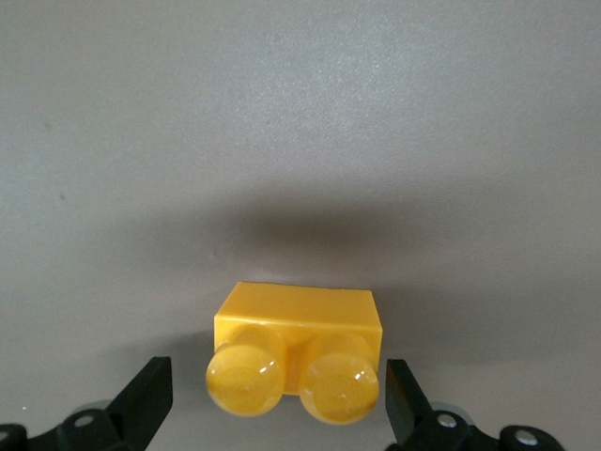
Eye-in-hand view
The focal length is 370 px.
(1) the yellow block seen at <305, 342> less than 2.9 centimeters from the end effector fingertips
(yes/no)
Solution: No
